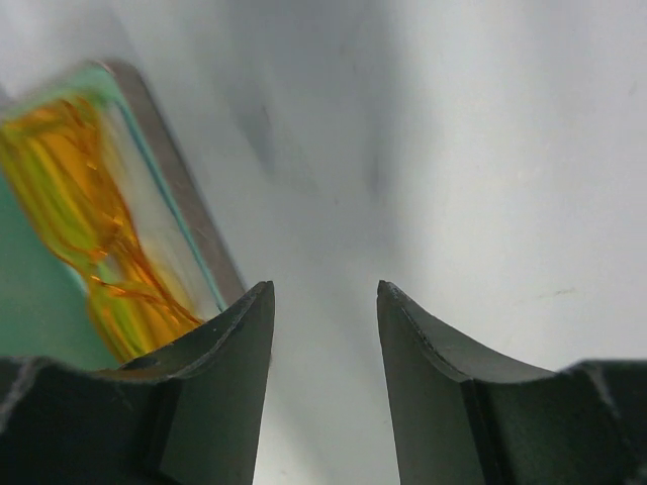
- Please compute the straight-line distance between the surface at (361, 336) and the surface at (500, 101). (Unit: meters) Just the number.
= 0.122
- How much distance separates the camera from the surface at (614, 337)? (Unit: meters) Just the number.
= 0.166
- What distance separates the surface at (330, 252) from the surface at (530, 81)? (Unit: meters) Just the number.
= 0.102
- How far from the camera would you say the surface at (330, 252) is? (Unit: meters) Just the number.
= 0.179
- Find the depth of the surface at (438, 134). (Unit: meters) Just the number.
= 0.149
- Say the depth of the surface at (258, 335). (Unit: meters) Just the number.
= 0.114
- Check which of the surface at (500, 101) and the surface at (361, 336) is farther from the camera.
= surface at (361, 336)
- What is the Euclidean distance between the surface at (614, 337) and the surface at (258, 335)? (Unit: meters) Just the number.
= 0.154
